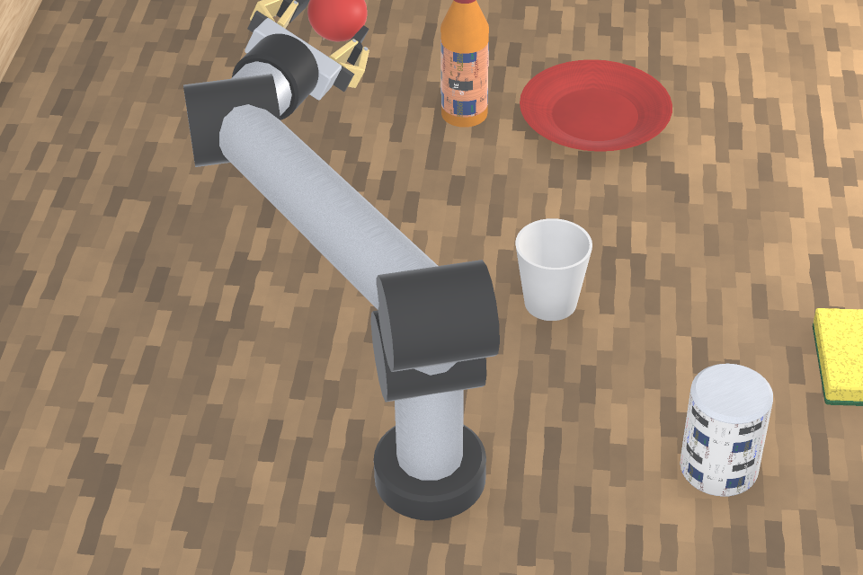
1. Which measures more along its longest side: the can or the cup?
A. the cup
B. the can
B. the can
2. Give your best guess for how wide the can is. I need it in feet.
0.2 ft.
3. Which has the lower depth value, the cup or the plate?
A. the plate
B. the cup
B. the cup
